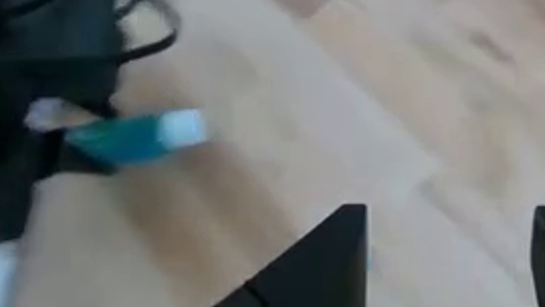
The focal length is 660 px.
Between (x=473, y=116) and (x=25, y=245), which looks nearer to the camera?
(x=473, y=116)

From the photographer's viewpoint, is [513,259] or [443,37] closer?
[513,259]

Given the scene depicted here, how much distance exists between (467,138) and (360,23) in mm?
116

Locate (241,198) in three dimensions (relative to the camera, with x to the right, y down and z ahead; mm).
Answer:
(-18, 29, 437)

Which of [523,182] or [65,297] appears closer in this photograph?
[523,182]

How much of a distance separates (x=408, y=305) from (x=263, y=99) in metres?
0.171

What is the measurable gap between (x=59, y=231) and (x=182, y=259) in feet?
0.302

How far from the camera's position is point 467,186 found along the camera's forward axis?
39.2 centimetres

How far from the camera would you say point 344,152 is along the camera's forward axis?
1.399 ft

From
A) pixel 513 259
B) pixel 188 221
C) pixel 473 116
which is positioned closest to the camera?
pixel 513 259

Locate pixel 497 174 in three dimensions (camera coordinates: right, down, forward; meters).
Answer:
(0.138, 0.013, 0.389)

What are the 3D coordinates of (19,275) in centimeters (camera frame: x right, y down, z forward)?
(-16.1, 7.9, 46.6)

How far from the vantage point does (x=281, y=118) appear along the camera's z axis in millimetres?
449

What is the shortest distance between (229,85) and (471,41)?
6.73 inches

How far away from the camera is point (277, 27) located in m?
0.478

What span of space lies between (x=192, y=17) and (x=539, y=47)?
0.834 feet

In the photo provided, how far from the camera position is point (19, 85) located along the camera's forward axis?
35.4cm

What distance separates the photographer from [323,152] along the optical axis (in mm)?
431

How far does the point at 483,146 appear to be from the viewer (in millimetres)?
398

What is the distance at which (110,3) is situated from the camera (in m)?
0.352

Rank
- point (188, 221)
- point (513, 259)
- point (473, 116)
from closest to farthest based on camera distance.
point (513, 259) → point (473, 116) → point (188, 221)

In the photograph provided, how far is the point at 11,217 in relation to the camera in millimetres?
353

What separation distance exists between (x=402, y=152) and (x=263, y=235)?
102mm
